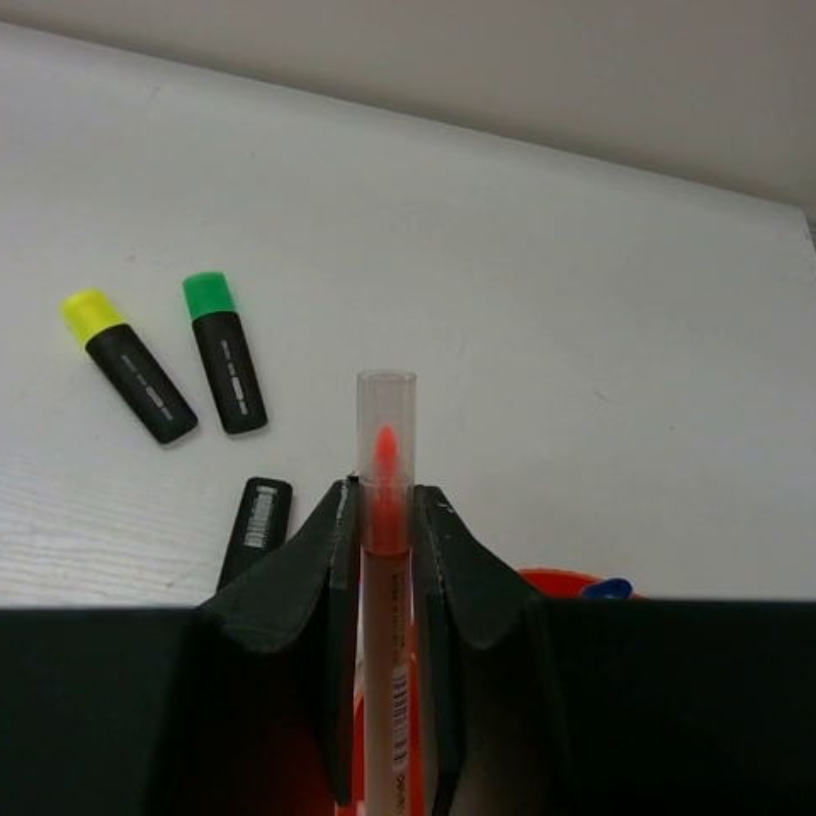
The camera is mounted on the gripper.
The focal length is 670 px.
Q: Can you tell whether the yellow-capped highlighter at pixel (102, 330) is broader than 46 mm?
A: no
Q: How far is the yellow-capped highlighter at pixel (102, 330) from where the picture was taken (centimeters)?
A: approx. 36.1 cm
